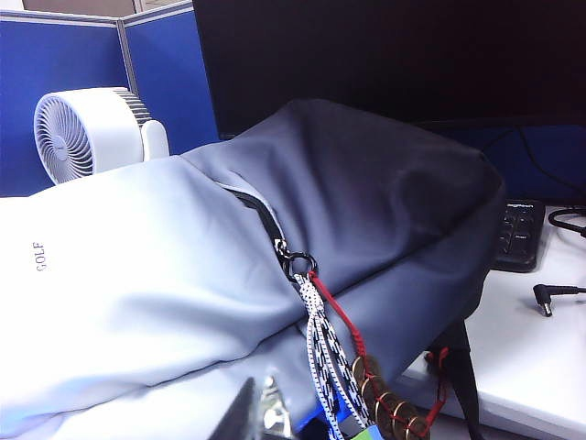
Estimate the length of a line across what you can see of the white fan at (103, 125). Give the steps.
Real size ≈ 22.8 cm
Edge pixels: (35, 143), (149, 114)
Size in the image = √((149 - 35)² + (143 - 114)²) = 118 px
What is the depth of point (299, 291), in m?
0.27
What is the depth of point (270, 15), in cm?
60.9
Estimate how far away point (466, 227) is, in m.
0.31
